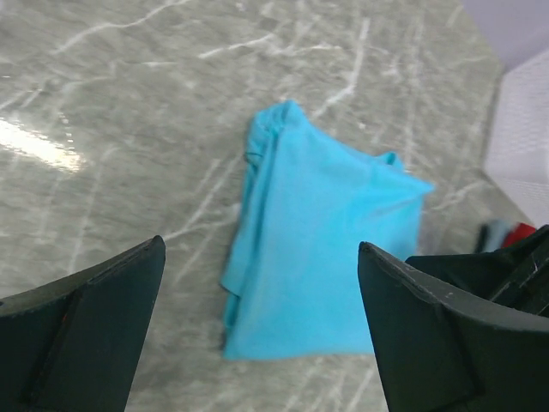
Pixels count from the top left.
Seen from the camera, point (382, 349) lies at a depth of 12 cm.
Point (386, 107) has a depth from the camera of 41 cm.
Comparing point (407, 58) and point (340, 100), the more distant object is point (407, 58).
